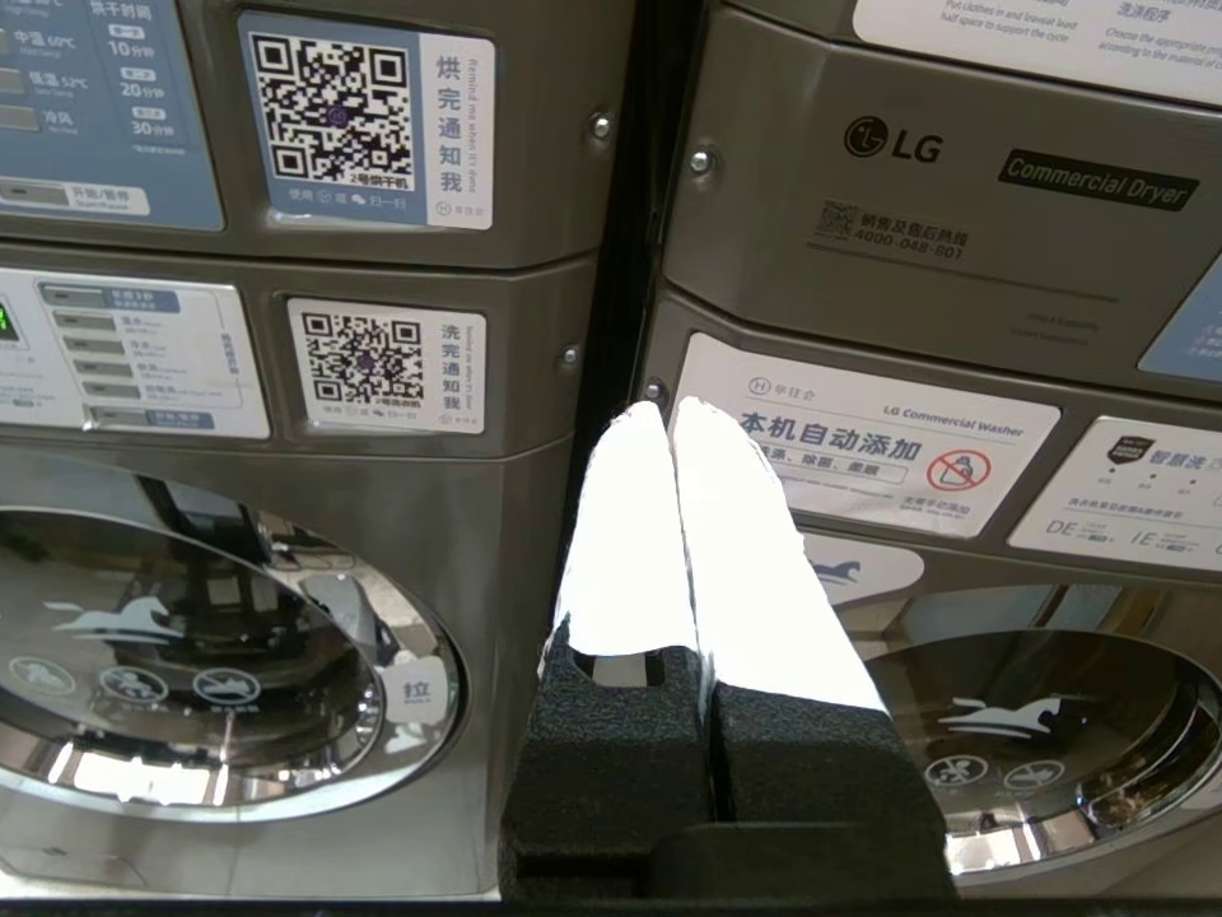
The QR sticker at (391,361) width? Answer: Approx. 100mm
